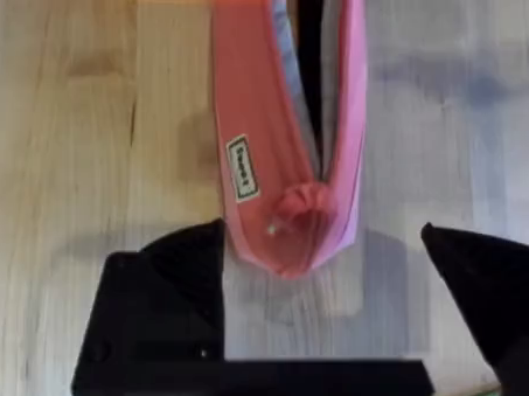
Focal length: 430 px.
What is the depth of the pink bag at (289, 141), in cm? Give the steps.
True size ≈ 12.8 cm
Edges: (289, 25), (289, 277)
Size in the image = 277 − 25 = 252 px
Distance = focal length × true size / size in the image = 430 × 12.8 / 252 = 21.8 cm
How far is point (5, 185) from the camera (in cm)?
28.1
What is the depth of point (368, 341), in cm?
27.0
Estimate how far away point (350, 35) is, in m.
0.192
